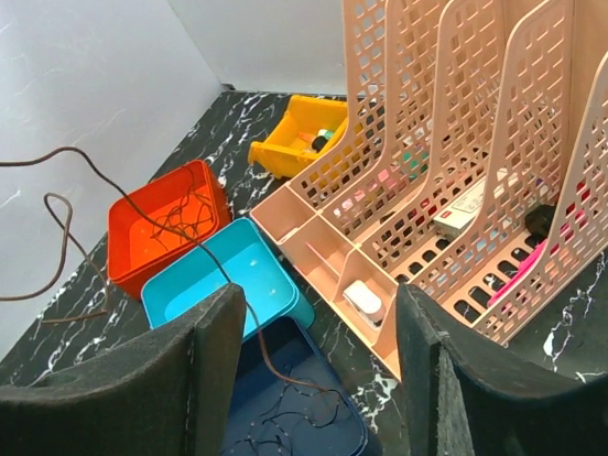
1. So how far away from us is point (250, 256) in this picture in centimeters? Digits only.
71.2
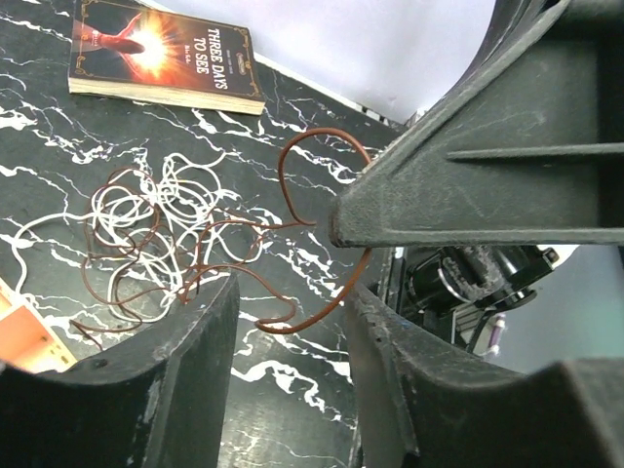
2. So how far away from us is point (461, 193) in this picture in centimeters? Digits only.
11.5
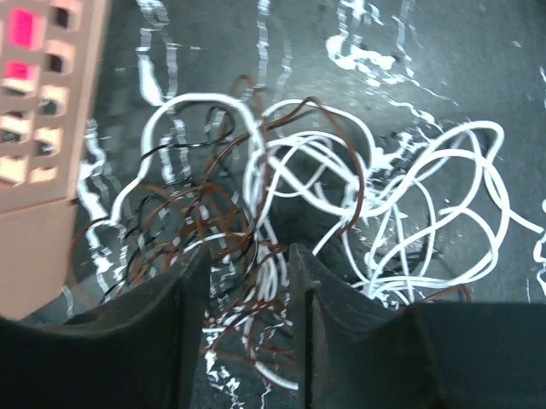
3. So how far away from us is point (173, 31) in this picture in centimeters? Digits only.
18.8
